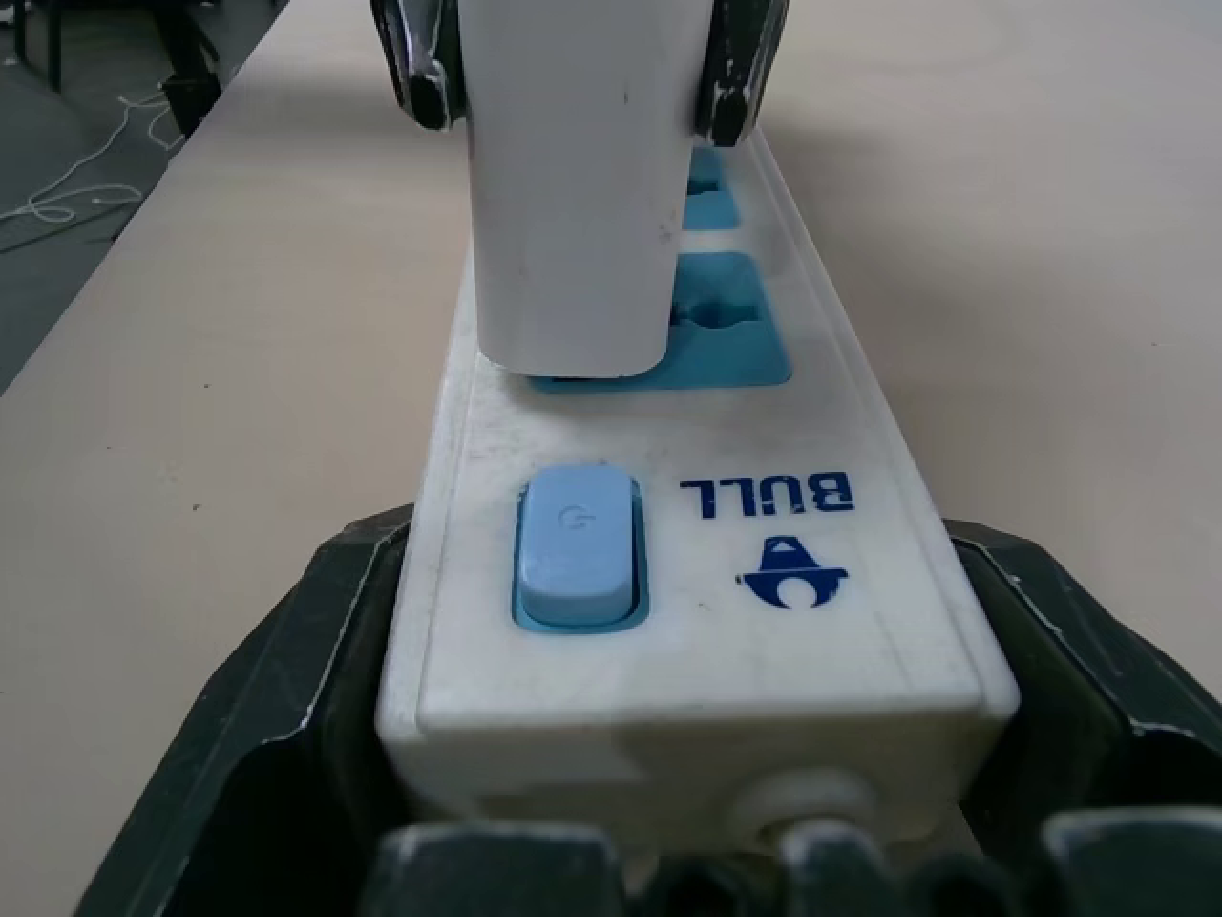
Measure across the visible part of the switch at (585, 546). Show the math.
Actual size ≈ 1.1 cm
Edge pixels: (518, 546), (632, 546)
Size in pixels = 632 − 518 = 114 px
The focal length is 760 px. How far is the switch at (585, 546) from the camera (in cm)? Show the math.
Depth = focal length × actual size ÷ size in pixels = 760 × 1.1 ÷ 114 = 7.3 cm
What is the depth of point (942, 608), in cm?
6.7
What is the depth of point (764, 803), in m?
0.067
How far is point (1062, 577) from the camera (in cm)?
7.1
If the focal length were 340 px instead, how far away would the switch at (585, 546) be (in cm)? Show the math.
Depth = focal length × actual size ÷ size in pixels = 340 × 1.1 ÷ 114 = 3.3 cm
